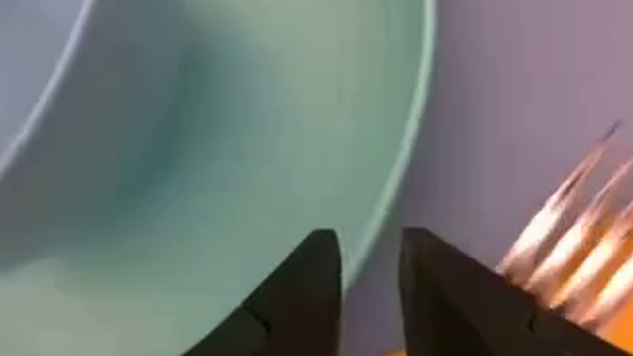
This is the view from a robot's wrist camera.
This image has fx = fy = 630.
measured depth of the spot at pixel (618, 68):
15.6 centimeters.
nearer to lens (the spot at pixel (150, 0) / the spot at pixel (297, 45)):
The spot at pixel (150, 0).
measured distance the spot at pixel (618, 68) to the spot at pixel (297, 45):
8.7 centimeters.
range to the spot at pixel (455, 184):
16.4 centimeters.
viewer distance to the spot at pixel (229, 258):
17.6 centimeters.
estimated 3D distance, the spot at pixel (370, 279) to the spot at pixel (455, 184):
3.4 centimeters.
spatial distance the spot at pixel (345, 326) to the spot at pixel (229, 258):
3.8 centimeters.
